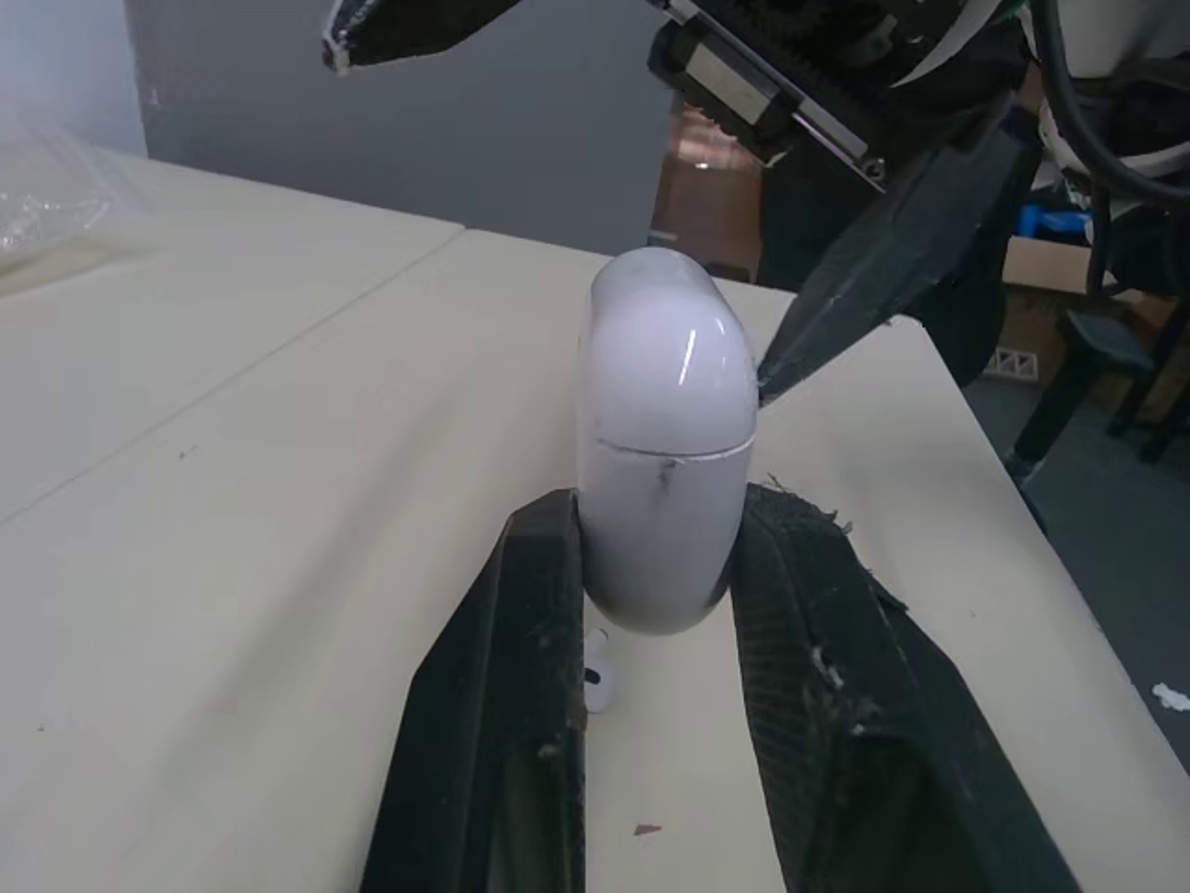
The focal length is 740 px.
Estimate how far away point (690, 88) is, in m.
0.146
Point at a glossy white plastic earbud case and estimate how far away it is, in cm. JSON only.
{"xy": [666, 404], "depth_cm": 7.3}
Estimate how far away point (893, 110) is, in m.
0.143
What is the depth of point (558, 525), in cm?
8.0
